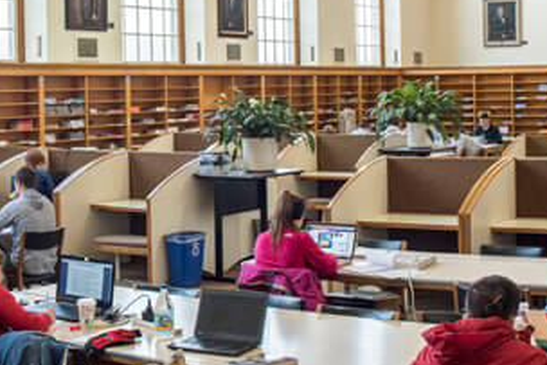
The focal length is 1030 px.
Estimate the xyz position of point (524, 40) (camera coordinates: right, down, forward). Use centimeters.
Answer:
(532, -301, 2178)

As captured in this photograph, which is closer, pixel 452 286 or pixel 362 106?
pixel 452 286

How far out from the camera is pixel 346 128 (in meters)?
18.0

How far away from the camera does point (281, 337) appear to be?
433 centimetres

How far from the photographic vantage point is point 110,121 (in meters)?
14.8

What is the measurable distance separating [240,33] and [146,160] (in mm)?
7318

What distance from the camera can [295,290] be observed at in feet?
18.8

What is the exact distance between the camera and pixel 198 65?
16.0 metres

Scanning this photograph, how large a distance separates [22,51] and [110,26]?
1500 millimetres

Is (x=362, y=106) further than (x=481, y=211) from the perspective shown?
Yes

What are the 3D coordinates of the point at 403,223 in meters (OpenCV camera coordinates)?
(0.98, 0.31, 7.73)

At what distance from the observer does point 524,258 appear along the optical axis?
622 cm

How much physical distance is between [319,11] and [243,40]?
237cm

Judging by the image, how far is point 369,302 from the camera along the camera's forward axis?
546 cm

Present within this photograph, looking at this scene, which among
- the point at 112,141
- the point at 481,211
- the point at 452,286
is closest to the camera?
the point at 452,286

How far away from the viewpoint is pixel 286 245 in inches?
229

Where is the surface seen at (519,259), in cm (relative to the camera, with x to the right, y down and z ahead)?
(144, 45, 607)

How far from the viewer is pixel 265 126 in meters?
9.21

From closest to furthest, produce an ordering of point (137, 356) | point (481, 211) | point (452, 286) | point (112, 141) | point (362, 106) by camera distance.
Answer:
1. point (137, 356)
2. point (452, 286)
3. point (481, 211)
4. point (112, 141)
5. point (362, 106)

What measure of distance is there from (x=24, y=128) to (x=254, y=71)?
4.91 metres

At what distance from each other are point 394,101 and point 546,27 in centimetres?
1141

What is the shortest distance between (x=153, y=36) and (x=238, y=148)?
22.3 ft

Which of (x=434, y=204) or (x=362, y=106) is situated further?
(x=362, y=106)
